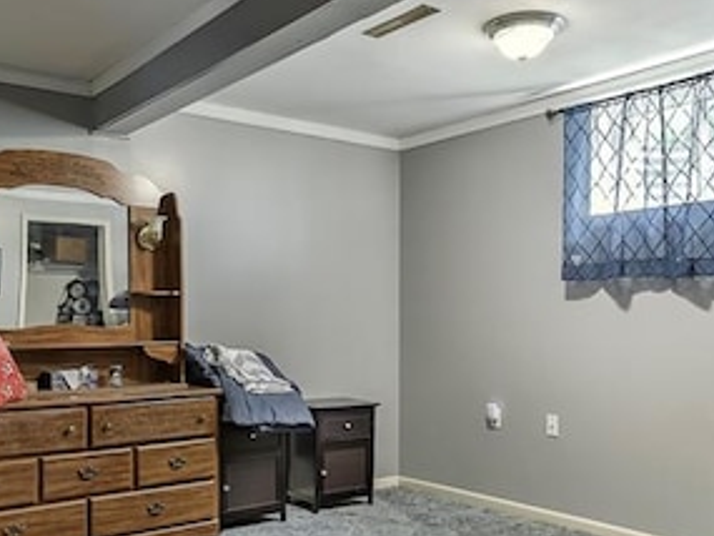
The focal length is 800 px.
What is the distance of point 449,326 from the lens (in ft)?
16.3

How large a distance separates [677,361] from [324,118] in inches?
95.6

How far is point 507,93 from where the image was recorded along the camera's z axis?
4.38 meters

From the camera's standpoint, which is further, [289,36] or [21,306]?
[21,306]

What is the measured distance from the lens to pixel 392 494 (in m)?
4.94

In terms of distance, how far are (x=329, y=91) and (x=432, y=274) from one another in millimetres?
1410

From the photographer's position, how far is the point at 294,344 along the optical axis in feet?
15.9

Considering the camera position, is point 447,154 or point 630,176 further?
point 447,154

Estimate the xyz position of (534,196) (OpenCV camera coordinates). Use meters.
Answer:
(0.97, -0.38, 4.50)

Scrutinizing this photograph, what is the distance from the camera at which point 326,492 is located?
4464 millimetres

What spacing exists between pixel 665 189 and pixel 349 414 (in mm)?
2040

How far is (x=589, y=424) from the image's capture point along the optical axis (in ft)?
13.5

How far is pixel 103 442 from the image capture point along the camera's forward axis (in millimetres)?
3540

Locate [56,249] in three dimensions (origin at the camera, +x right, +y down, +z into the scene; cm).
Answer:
(-148, -8, 390)

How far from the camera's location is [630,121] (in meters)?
4.03

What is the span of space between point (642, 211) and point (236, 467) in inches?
94.0

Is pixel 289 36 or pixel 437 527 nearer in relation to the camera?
pixel 289 36

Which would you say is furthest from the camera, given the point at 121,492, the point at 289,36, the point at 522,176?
the point at 522,176

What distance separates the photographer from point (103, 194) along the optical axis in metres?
4.05

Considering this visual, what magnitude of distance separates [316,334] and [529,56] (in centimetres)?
221

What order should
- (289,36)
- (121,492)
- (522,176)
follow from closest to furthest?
(289,36) → (121,492) → (522,176)

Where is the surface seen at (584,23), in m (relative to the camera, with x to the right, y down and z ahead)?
(0.92, -0.98, 3.39)

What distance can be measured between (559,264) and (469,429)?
116 centimetres
